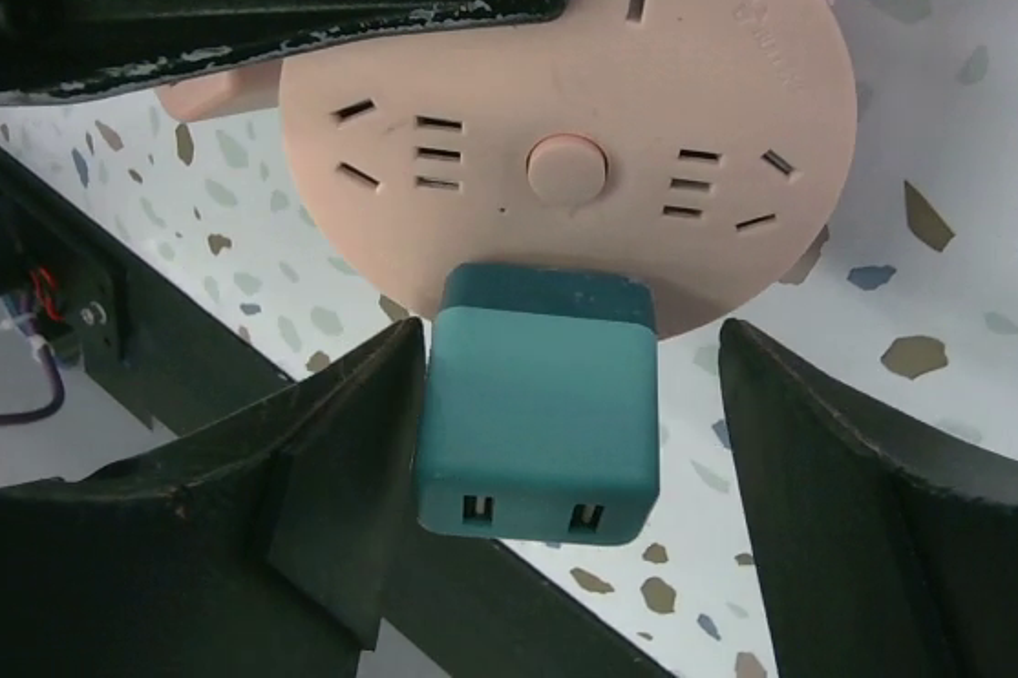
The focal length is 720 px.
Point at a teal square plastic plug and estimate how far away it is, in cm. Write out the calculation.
Pixel: (540, 441)
Opposite edges: (533, 540), (551, 270)
Span in the image = sqrt((551 - 533)**2 + (540 - 270)**2) = 271 px
True span ~ 4.7 cm
Depth = focal length * true span / span in the image = 720 * 4.7 / 271 = 12.5 cm
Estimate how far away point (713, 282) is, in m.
0.139
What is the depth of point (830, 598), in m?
0.085
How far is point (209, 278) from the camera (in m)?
0.348
